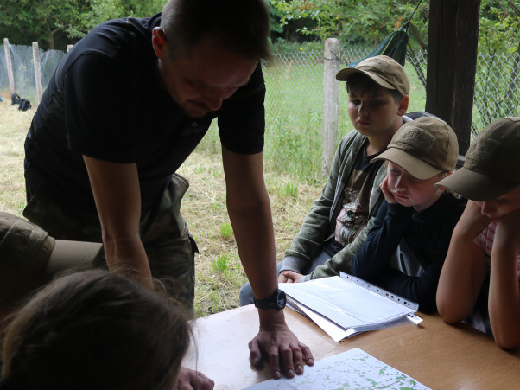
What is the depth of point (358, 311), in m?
1.68
